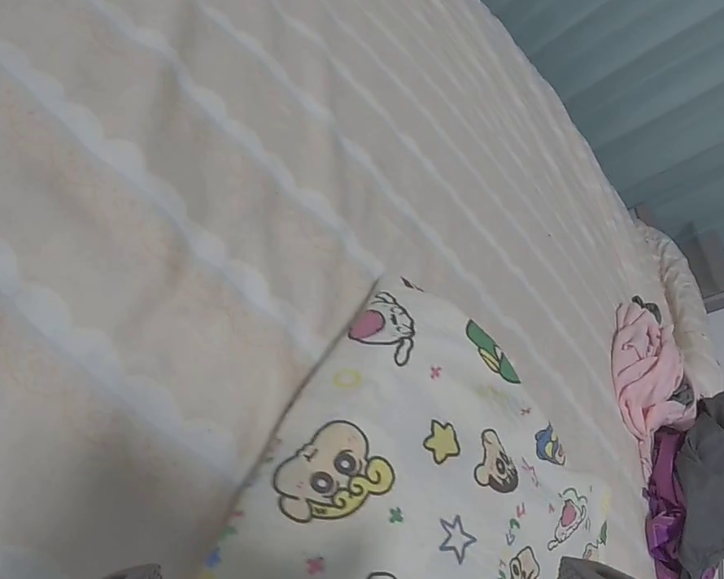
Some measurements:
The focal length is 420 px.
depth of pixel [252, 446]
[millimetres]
170 mm
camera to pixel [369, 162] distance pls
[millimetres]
318 mm
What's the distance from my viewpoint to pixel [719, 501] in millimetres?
433 mm
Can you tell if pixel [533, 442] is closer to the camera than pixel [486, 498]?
no
